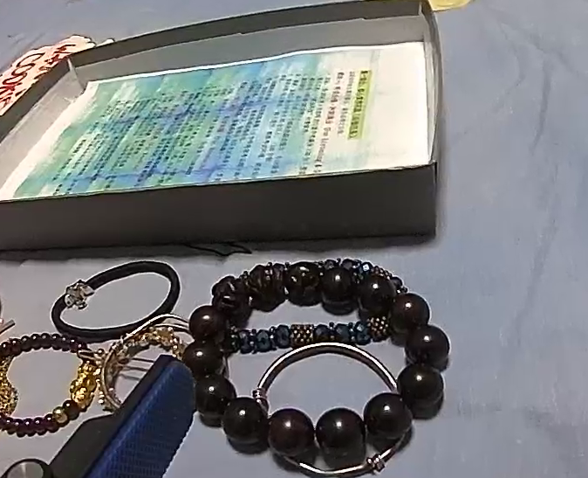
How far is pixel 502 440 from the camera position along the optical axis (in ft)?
0.481

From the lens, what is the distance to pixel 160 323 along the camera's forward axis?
209mm

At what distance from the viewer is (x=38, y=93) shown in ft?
1.232

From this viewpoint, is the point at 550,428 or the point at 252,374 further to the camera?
the point at 252,374

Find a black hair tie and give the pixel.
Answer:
(118, 299)

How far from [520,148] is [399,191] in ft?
0.279

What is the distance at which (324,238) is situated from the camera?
22.6 centimetres

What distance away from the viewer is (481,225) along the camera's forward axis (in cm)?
21.3

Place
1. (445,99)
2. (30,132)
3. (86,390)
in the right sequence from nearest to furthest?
(86,390), (445,99), (30,132)

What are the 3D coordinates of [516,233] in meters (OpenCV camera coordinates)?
(0.090, -0.002, 0.205)

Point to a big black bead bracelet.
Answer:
(324, 367)

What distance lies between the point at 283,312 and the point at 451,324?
0.206ft

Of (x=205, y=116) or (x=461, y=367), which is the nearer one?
(x=461, y=367)

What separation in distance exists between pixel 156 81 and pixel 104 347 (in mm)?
244

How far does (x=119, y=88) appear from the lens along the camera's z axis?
39.8 cm

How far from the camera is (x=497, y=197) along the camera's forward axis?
0.222m

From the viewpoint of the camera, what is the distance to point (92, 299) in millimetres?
231

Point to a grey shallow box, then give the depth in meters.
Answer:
(185, 224), 0.233 meters

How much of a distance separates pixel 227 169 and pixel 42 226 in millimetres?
104

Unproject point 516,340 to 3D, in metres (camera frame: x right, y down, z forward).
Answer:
(0.075, 0.036, 0.170)
